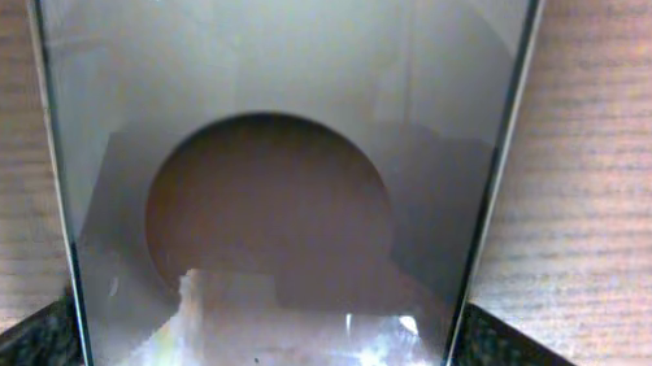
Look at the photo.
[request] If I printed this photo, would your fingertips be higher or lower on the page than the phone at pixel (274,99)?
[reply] In the photo, the fingertips appear lower than the phone at pixel (274,99).
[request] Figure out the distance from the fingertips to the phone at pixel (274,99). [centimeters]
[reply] I estimate 5.3 centimeters.
